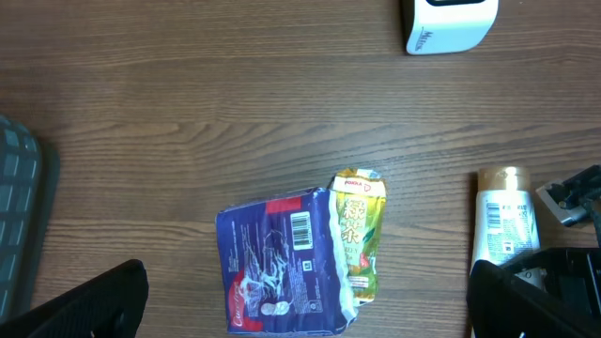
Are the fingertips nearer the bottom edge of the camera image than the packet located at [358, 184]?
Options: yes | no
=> yes
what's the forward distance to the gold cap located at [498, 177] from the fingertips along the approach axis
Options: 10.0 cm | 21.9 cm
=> 21.9 cm
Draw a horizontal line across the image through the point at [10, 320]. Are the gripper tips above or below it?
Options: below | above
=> above
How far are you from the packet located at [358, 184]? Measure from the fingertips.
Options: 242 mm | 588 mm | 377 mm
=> 242 mm
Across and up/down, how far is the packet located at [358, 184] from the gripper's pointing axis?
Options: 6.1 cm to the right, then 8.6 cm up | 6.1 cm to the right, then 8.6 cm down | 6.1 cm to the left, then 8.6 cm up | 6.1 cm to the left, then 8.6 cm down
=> 6.1 cm to the right, then 8.6 cm down
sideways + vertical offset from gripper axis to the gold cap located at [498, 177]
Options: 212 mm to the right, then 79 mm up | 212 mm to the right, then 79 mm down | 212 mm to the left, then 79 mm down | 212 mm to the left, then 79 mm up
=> 212 mm to the right, then 79 mm down
